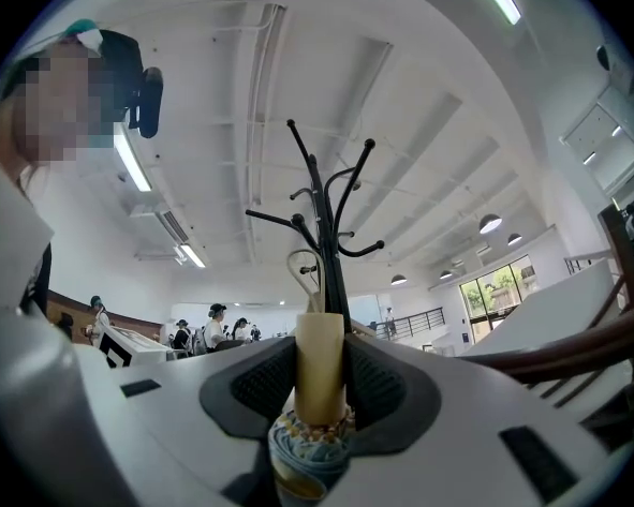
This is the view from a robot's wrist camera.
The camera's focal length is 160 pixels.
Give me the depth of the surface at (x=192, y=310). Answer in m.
4.225
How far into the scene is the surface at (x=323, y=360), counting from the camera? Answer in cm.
9.2
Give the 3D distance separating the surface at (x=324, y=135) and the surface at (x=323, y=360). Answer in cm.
269.2
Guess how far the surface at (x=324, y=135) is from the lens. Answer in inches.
82.1
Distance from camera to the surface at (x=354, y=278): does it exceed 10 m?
Nope.
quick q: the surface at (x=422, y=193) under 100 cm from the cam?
Nope.
